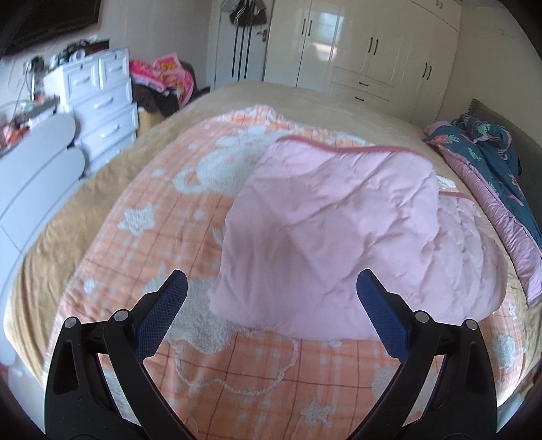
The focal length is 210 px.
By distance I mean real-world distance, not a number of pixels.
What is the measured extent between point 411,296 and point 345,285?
0.268ft

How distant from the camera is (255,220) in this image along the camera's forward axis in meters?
0.20

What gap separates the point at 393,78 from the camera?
71.63 inches

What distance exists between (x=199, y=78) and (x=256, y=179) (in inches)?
124.88

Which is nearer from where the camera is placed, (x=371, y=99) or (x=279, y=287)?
(x=279, y=287)

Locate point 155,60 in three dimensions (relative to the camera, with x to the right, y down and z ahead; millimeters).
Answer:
(-1145, -1539, 1392)

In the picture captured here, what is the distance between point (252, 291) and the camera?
0.574ft

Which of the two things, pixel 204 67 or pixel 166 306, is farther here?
pixel 204 67

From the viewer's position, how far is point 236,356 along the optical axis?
0.603 ft

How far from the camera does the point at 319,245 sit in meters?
0.19

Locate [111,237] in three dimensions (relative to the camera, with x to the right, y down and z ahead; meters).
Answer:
(-0.251, 0.034, 0.256)

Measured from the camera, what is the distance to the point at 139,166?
0.40 metres

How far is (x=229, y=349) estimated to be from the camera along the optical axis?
0.19m

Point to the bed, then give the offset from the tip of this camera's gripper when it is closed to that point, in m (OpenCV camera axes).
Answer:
[237, 95], offset (-0.170, -0.651, 0.802)

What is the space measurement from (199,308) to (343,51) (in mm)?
2692

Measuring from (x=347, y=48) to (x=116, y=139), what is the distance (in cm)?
246.5

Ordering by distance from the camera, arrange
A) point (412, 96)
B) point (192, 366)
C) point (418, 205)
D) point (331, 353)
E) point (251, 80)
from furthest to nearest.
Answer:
1. point (412, 96)
2. point (251, 80)
3. point (418, 205)
4. point (331, 353)
5. point (192, 366)

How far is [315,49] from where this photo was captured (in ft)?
5.92

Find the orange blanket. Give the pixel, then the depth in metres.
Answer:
(163, 210), 0.312 metres
